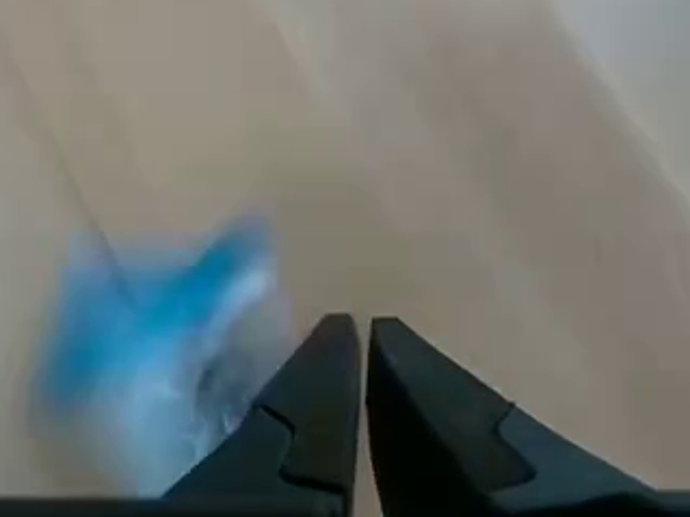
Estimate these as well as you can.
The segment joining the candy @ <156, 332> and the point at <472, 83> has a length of 6.8 cm.
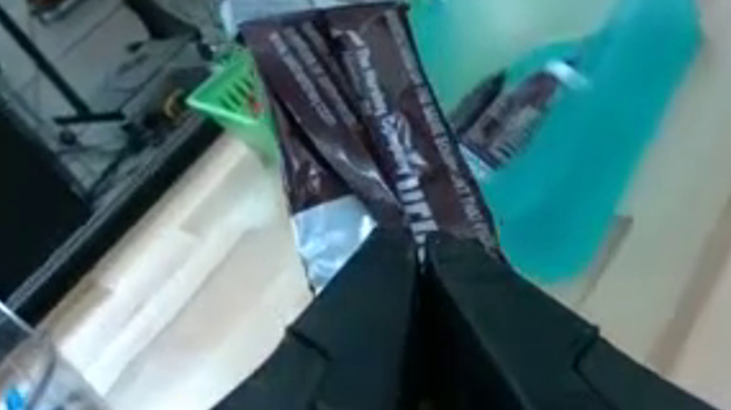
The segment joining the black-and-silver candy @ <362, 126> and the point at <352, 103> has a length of 0.4 cm.
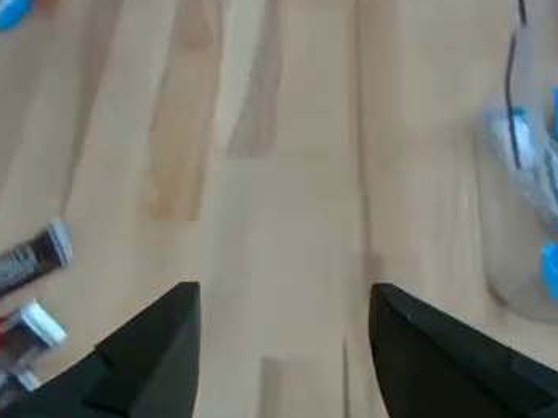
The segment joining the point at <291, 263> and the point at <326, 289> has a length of 2.5 cm.
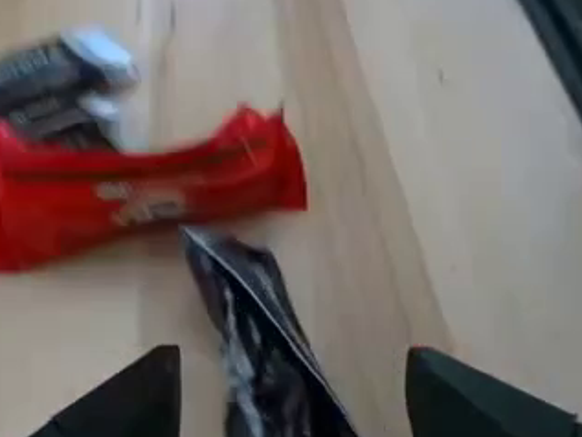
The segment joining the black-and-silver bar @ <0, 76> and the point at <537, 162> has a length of 16.6 cm.
